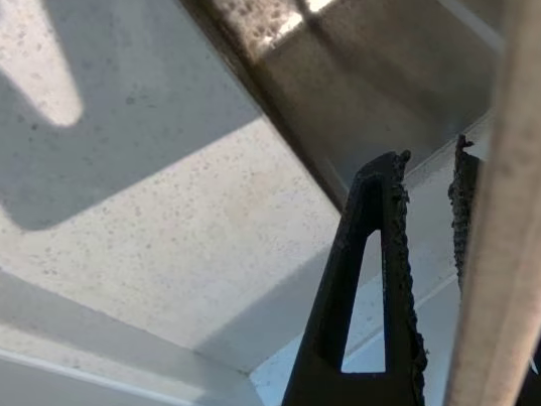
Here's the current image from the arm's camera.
| point (110, 139) range from camera (mm) | 329 |
| d(point (242, 295), point (81, 334)) (mm) | 136 |
| point (110, 139) to point (239, 20) dist (mm) | 289 |
| point (239, 20) distance from lens (mm) | 583 |
| measured depth of point (206, 105) (mm) | 344 |
| distance camera to point (242, 295) (mm) | 498 |
| range to point (171, 298) (mm) | 453 |
| point (81, 334) range from camera (mm) | 393 |
